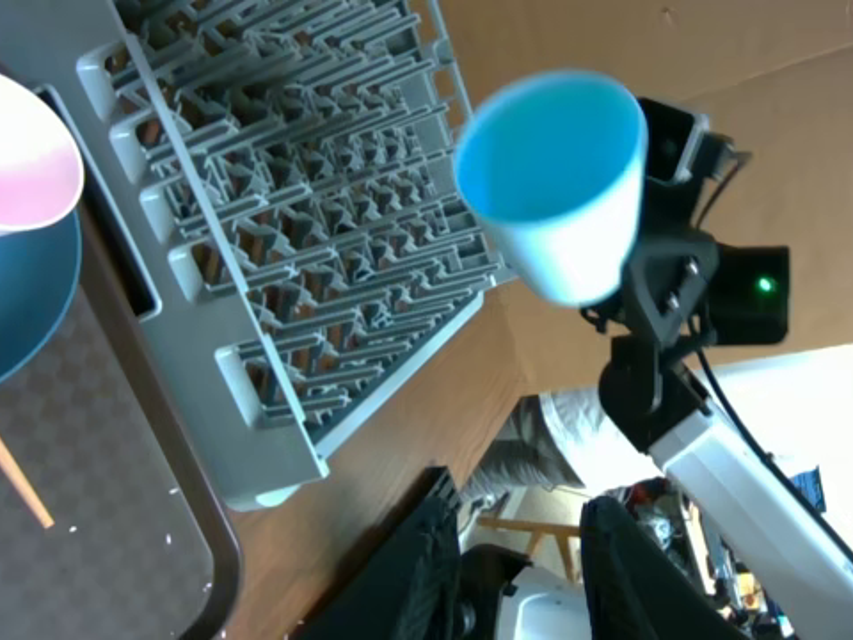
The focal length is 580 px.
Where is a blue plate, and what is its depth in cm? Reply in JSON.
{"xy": [9, 276], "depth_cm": 31.3}
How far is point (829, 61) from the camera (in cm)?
75.3
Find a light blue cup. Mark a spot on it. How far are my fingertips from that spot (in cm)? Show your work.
Where the fingertips would meet: pixel (508, 526), depth ≈ 9.5 cm
Light blue cup: pixel (555, 136), depth ≈ 21.4 cm
Forward = object depth - fingertip depth = 21.4 - 9.5 = 11.9 cm
Right of the fingertips ≈ 1.6 cm
Down from the fingertips ≈ -10.3 cm
Distance = √(forward² + right² + down²) = √(11.9² + 1.6² + (-10.3)²) = 15.8 cm
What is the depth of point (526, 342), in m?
1.01
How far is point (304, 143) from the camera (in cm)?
57.2
